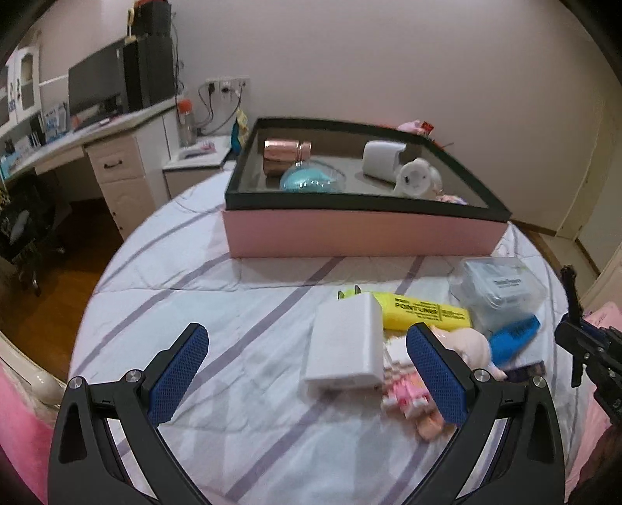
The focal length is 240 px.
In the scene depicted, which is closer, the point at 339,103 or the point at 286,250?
the point at 286,250

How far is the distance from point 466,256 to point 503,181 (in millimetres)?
1943

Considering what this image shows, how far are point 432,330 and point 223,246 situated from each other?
0.567 feet

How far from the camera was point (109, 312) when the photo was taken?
13.4 centimetres

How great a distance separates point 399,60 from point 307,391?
1.443 m

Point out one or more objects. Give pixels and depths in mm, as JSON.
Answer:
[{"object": "bed", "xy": [241, 319], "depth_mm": 149}, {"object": "white charger", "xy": [346, 346], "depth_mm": 114}]

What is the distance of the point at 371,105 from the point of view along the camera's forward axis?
42.94 inches

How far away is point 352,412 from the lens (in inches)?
4.35

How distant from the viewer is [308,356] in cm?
12.4

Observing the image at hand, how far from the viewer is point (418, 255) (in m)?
0.205

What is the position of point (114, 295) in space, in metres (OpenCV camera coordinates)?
(-0.151, 0.032, 0.145)

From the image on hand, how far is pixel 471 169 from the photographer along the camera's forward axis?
52.54 inches

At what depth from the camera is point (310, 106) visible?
109.6 centimetres

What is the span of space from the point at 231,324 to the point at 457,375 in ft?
0.425

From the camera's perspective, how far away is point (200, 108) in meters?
1.044

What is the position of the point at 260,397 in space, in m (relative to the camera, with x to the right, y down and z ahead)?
(-0.024, 0.078, 0.114)

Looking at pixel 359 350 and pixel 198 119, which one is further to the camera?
pixel 198 119

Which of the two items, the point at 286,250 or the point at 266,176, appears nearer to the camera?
the point at 286,250
